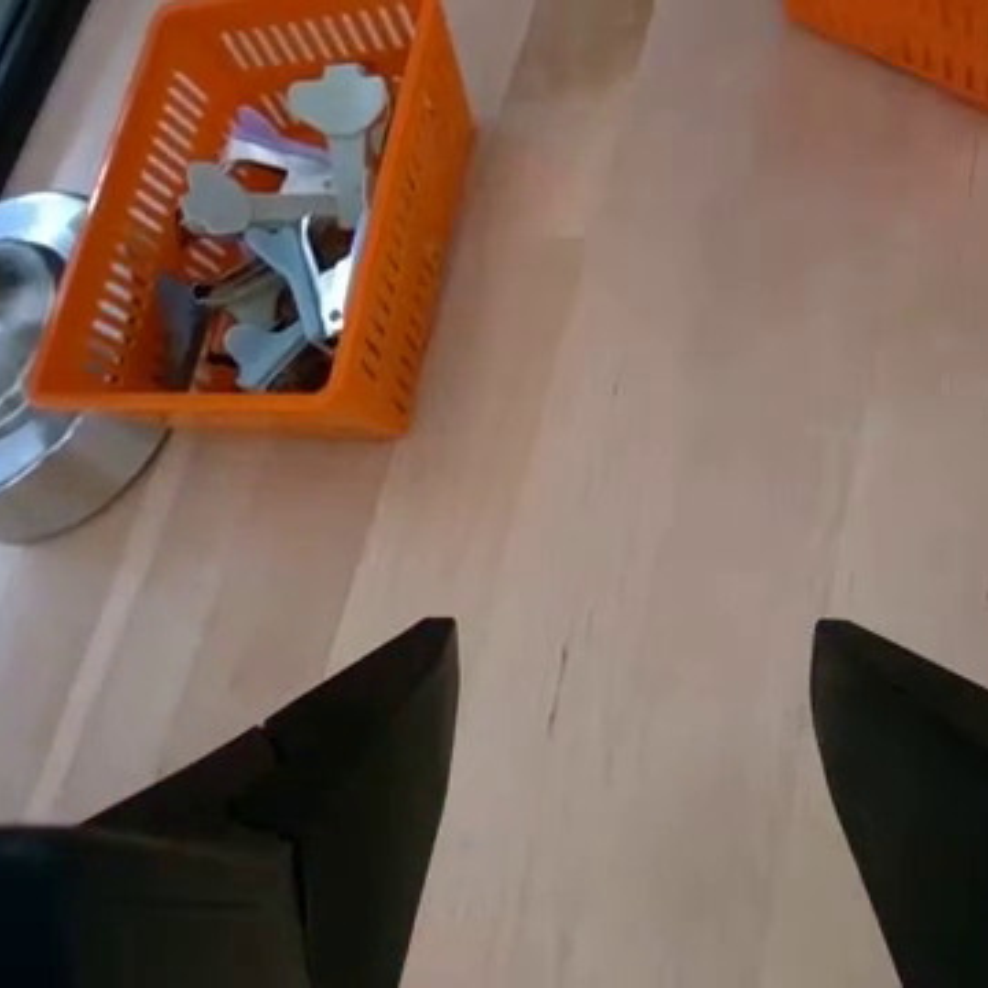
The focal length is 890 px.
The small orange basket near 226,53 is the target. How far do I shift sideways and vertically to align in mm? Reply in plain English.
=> For a straight-on approach to the small orange basket near 226,53, shift the end effector 128 mm left and 100 mm up.
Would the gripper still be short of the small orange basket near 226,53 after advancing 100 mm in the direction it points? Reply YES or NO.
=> YES.
